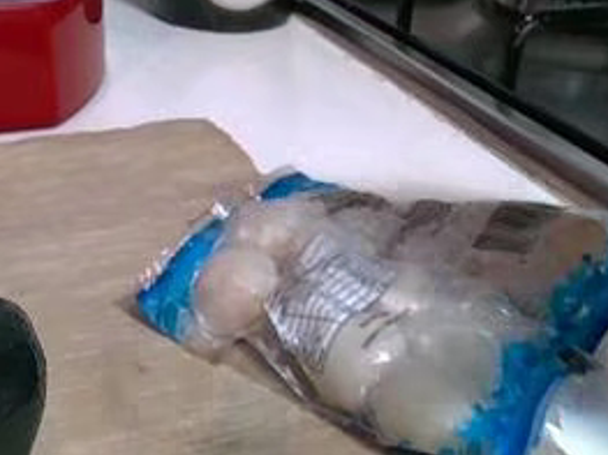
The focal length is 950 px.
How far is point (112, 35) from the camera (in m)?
0.514
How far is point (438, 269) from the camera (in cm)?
26.0
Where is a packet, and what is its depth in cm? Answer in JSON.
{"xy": [426, 319], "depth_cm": 23.9}
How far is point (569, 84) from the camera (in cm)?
44.8
